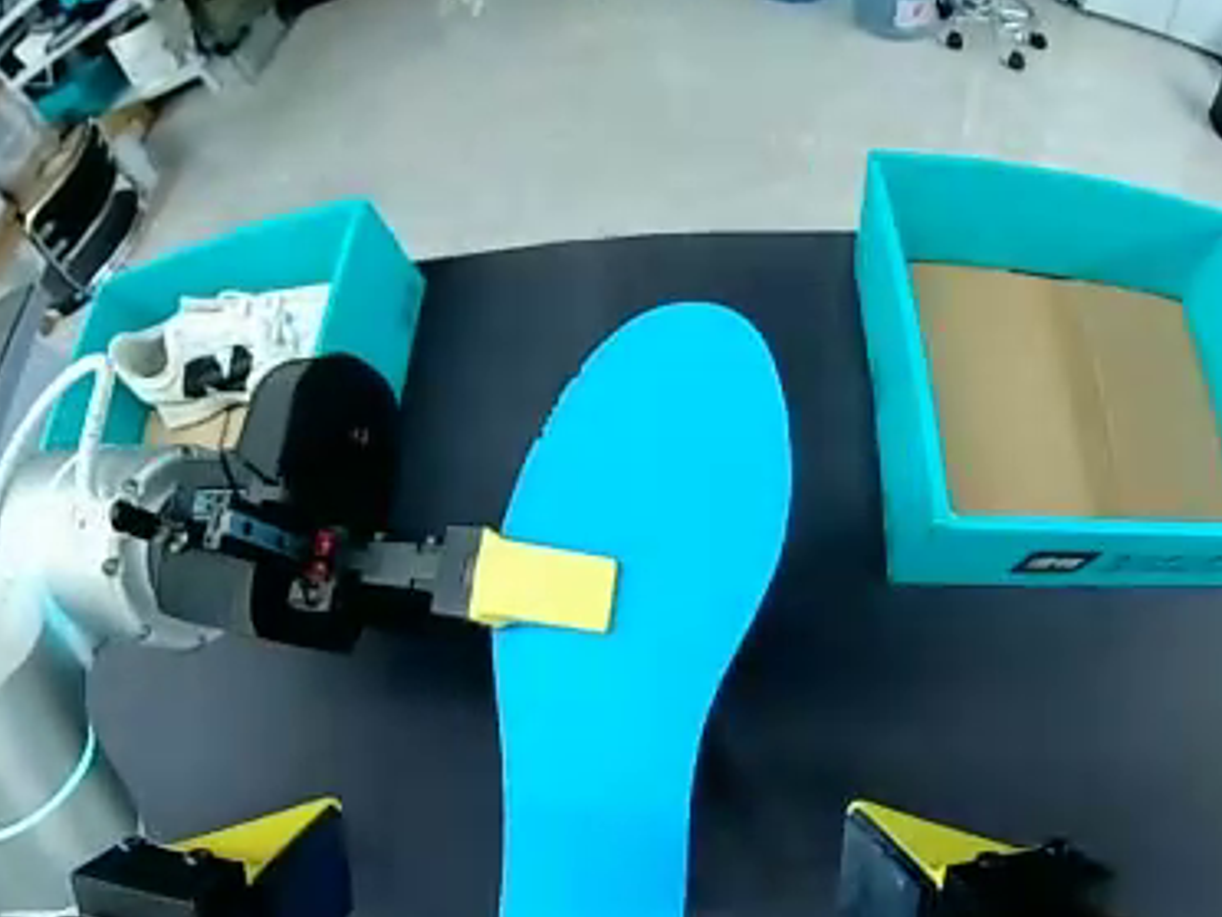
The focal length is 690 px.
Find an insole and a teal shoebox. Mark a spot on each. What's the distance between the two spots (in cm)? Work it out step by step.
Insole: at (658, 468), depth: about 21.2 cm
Teal shoebox: at (1016, 228), depth: about 45.6 cm
Difference in the image plane: about 42.0 cm
Depth difference = 45.6 - 21.2 = 24.4 cm
Straight-line distance = sqrt(difference in the image plane^2 + depth difference^2) = sqrt(42.0^2 + 24.4^2) = 48.6 cm
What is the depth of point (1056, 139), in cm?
138.4
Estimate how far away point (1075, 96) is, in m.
1.403
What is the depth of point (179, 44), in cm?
195.4
